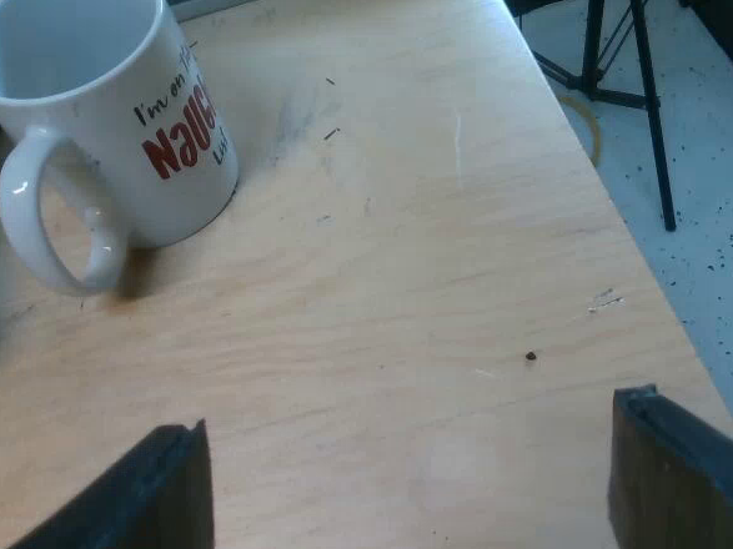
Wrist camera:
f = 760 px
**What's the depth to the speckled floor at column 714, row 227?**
1.233 m.

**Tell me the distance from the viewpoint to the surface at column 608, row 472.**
0.267 m.

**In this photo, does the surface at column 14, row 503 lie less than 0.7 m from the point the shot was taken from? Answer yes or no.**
Yes.

